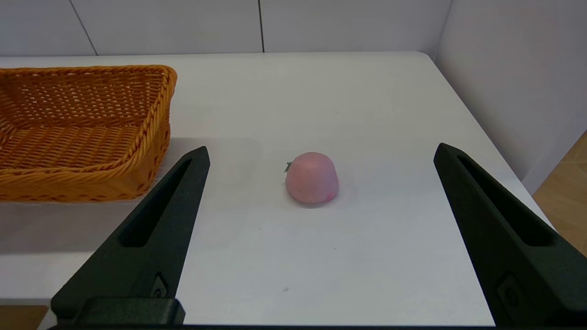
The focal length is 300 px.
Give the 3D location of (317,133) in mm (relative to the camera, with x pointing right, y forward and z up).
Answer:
(33, 425, 47)

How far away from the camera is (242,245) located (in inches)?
11.39

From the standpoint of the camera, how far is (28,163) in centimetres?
37.5

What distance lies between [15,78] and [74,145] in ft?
0.350

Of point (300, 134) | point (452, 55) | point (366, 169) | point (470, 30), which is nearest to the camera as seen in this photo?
point (366, 169)

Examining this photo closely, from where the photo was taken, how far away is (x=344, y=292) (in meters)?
0.253

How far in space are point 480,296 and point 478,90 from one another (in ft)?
1.245

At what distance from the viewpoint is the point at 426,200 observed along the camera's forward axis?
326 millimetres

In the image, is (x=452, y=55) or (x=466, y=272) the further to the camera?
(x=452, y=55)

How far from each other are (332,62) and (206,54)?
28.4cm

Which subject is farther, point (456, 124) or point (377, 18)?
point (377, 18)

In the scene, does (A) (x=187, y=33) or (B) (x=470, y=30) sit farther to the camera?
(A) (x=187, y=33)

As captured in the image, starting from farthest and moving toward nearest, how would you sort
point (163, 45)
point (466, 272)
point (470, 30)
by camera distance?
1. point (163, 45)
2. point (470, 30)
3. point (466, 272)

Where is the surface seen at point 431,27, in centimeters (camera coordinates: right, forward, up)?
(28.8, 61.6, 29.2)

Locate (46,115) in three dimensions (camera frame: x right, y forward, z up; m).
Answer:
(-0.349, 0.414, 0.072)

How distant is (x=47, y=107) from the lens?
1.336 ft

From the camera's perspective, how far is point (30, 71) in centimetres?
37.9

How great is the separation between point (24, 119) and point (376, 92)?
1.755ft

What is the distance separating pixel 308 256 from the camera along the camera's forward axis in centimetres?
27.9

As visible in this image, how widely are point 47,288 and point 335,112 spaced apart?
1.316 feet

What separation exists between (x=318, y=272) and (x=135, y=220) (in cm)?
21.2

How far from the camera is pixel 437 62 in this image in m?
0.654

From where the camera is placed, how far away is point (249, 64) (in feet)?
2.018
